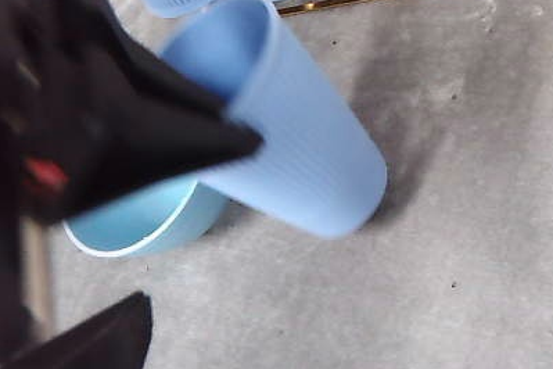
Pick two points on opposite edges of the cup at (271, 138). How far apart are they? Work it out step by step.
Physical size: about 12.9 cm
Endpoints: (186, 25), (342, 234)
Apparent size = sqrt((342 - 186)^2 + (234 - 25)^2) = 261 px
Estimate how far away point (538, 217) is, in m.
0.295
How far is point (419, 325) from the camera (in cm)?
30.5
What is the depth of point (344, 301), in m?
0.330
